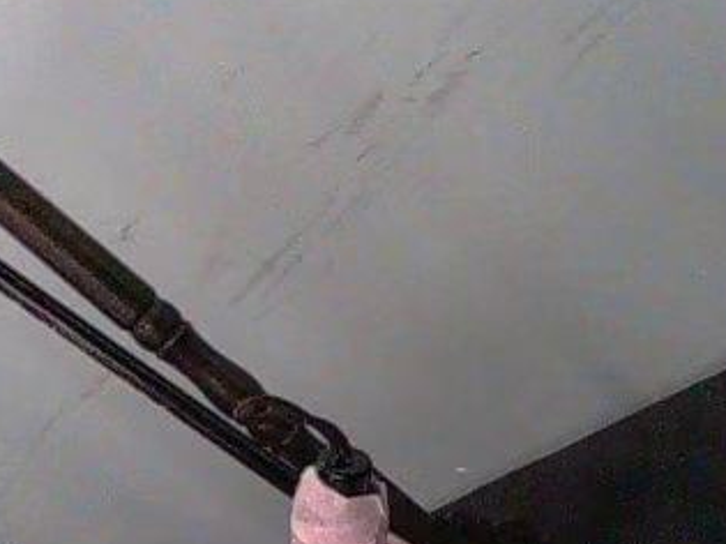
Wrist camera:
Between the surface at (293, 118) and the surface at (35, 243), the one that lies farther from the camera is the surface at (293, 118).
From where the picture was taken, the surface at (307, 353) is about 45.1 cm away.
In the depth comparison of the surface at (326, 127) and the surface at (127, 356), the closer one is the surface at (127, 356).
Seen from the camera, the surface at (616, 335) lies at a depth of 40.1 cm.
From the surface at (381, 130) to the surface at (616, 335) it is 13.5 cm.
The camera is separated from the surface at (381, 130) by 37.0 cm.
